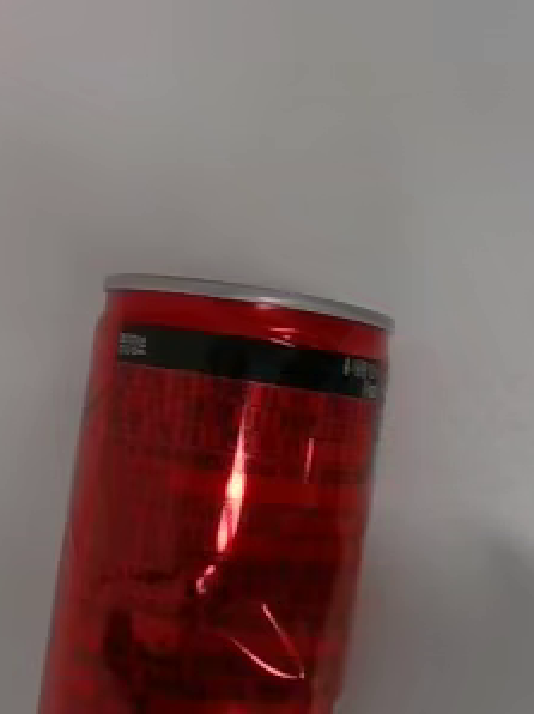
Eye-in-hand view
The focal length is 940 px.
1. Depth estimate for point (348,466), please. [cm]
It's 15.4 cm away.
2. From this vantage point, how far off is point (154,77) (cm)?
About 20.0 cm from the camera.
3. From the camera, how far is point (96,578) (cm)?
The depth is 15.1 cm.
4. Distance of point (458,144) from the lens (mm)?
183 mm, roughly.
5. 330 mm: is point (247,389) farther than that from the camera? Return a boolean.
False
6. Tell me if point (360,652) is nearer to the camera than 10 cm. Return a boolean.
False
